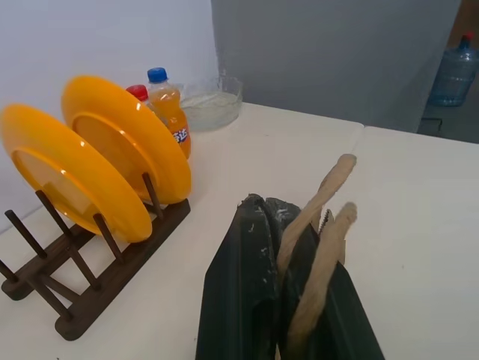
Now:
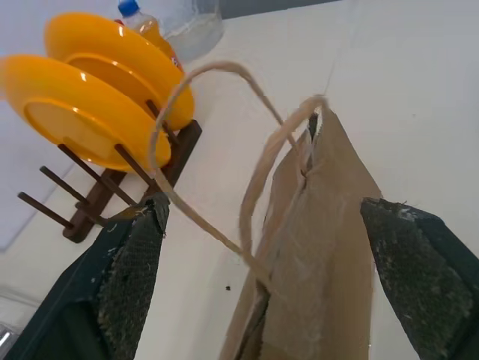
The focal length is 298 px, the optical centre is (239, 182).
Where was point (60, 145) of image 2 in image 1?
[38, 191]
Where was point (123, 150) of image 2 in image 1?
[101, 219]
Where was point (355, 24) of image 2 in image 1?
[363, 148]
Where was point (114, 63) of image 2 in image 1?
[121, 132]
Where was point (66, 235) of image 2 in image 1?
[5, 290]
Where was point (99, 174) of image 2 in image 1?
[69, 226]
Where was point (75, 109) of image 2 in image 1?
[62, 171]
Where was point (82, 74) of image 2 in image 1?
[85, 139]
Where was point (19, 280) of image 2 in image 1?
out of view
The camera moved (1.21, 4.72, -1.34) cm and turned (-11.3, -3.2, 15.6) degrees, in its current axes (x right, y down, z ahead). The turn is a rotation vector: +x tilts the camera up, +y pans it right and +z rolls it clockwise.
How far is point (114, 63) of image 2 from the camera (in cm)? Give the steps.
In image 1: (121, 132)
Lens distortion: small
Corrected for the turn = (121, 132) rotated by (11.3, 3.2, -15.6) degrees = (118, 104)
Disparity in y = 104 − 63 = 41 px
Pixels from centre = 104 − 182 = -78 px
Depth = (focal length × move down − pixels from centre × move ahead) / disparity = (298 × 4.72 − (-78) × (-1.34)) / 41 = (1406.56 − 104.52) / 41 = 1302.04 / 41 = 31.8 cm
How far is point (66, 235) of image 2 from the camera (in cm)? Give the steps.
In image 1: (5, 290)
Lens distortion: small
Corrected for the turn = (5, 290) rotated by (11.3, 3.2, -15.6) degrees = (70, 275)
Disparity in y = 275 − 235 = 40 px
Pixels from centre = 275 − 182 = 93 px
Depth = (focal length × move down − pixels from centre × move ahead) / disparity = (298 × 4.72 − 93 × (-1.34)) / 40 = (1406.56 − (-124.62)) / 40 = 1531.18 / 40 = 38.3 cm
